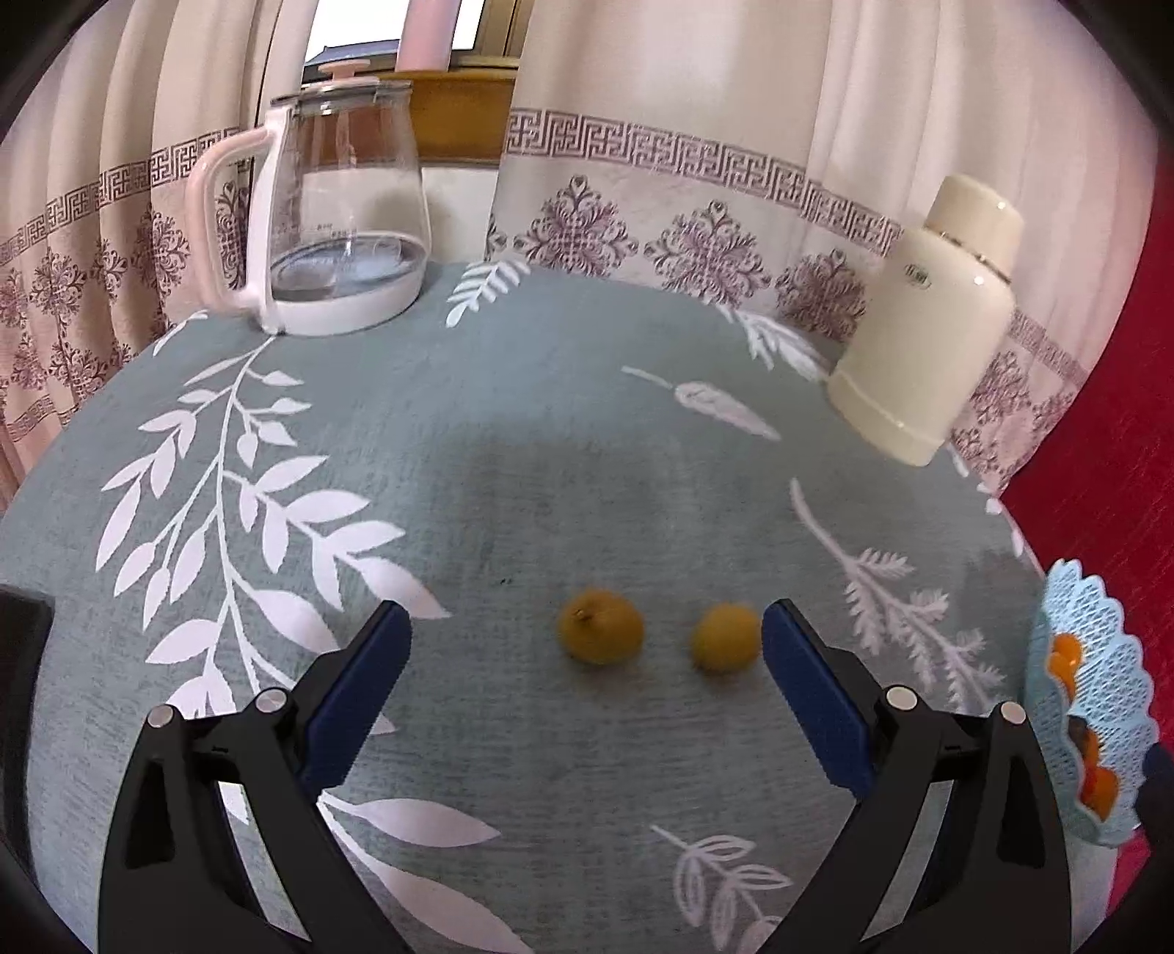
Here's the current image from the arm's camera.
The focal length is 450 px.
Of the two ends of the x-interval covering the cream thermos flask at <939, 312> and the small brownish-yellow fruit at <601, 627>, which, left or right, is set by the cream thermos flask at <939, 312>?
=> Right.
If a sensor reports each object's distance from the lens in meters, which reading would be higher, the small brownish-yellow fruit at <601, 627> or the pink handle at <218, 296>?
=> The pink handle.
Someone named the side of the small brownish-yellow fruit at <601, 627> that the cream thermos flask at <939, 312> is on and got it right. Which side did they name, left or right?
=> Right.
Sweeping a ruler's edge top-to-bottom across the picture, which object does it meet first, the small brownish-yellow fruit at <601, 627> or the cream thermos flask at <939, 312>?
=> The cream thermos flask.
Which has less clearance from the photo's top edge, the small brownish-yellow fruit at <601, 627> or the cream thermos flask at <939, 312>?
=> The cream thermos flask.
